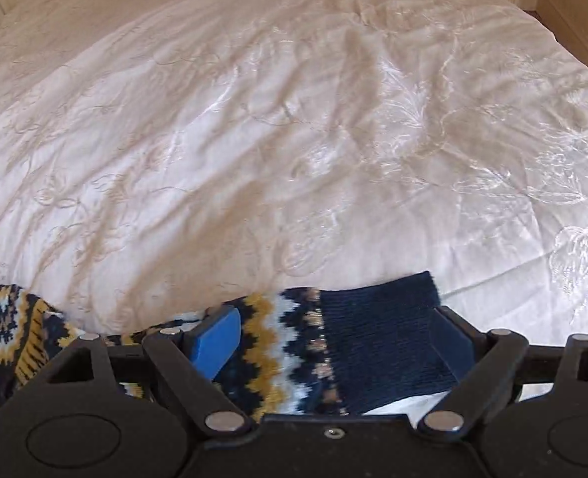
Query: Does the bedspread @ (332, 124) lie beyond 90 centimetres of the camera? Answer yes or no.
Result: no
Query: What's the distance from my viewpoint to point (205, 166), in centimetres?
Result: It's about 38.7 centimetres away.
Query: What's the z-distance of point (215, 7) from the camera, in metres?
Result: Maybe 0.599 metres.
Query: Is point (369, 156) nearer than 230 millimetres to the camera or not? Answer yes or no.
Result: no
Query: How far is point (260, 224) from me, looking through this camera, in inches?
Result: Roughly 10.8 inches.
